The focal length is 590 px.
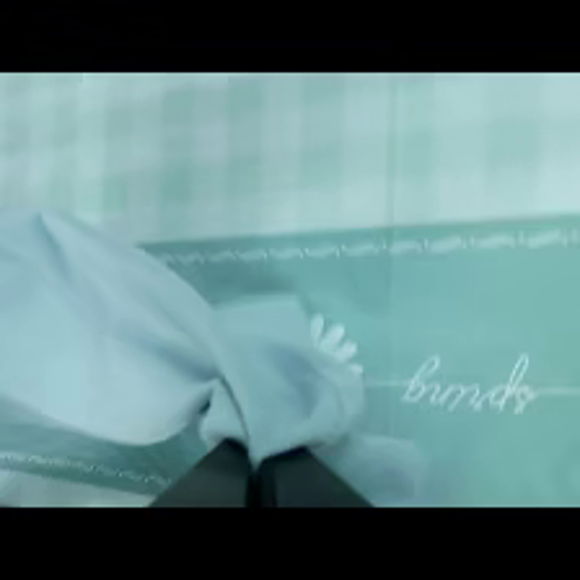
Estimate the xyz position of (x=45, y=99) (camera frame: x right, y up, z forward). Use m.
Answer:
(-0.239, 0.257, 0.688)

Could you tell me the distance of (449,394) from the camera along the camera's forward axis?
465mm

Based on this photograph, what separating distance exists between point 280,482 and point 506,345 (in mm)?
354

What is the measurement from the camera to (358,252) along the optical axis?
19.95 inches

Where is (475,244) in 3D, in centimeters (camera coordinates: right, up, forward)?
(17.5, 6.1, 46.6)

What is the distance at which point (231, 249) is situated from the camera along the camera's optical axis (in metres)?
0.564

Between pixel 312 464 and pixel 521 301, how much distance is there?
0.350 m

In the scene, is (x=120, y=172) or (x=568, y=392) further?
(x=120, y=172)

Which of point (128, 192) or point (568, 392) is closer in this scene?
point (568, 392)

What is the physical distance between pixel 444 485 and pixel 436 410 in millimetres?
58

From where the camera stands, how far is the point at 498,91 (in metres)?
0.468

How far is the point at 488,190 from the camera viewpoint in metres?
0.465

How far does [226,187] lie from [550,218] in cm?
28.2

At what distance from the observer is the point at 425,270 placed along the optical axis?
48.1 cm

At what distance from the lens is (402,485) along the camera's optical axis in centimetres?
46.9

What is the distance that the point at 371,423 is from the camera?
1.617 ft

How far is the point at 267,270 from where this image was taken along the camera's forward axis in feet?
1.792

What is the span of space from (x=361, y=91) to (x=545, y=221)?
191mm

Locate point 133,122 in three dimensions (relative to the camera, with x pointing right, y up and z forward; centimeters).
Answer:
(-12.5, 21.0, 62.6)

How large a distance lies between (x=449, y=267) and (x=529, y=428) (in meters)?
0.135

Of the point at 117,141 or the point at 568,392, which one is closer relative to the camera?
the point at 568,392
